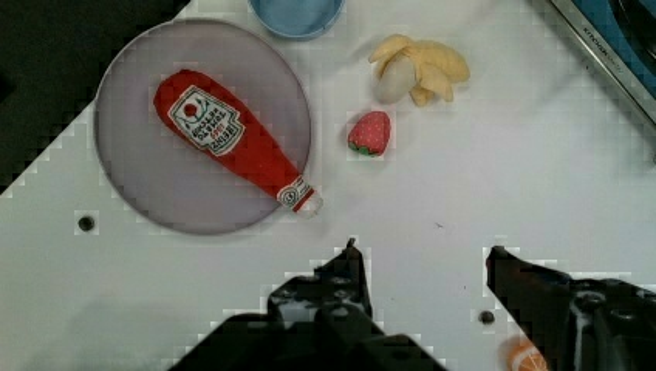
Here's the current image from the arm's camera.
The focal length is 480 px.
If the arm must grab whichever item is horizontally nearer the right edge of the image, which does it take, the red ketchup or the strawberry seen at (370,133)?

The strawberry

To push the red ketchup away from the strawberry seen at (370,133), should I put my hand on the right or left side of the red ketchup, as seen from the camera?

Right

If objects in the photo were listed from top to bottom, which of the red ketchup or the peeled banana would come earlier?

The peeled banana

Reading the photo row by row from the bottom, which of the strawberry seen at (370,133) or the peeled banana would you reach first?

The strawberry

